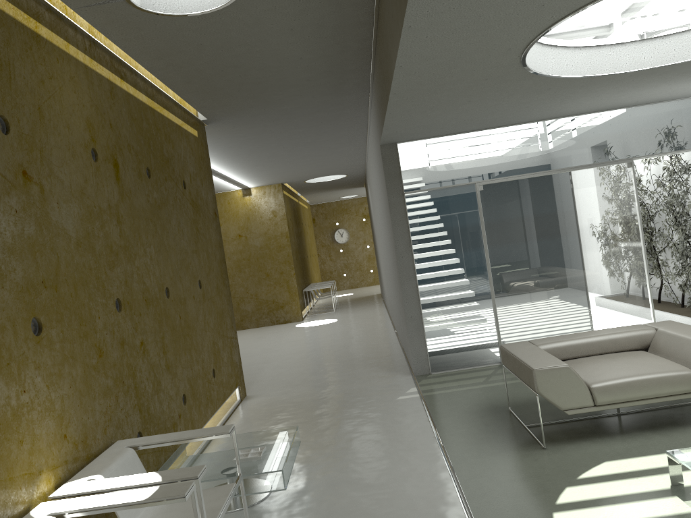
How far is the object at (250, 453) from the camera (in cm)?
403.6
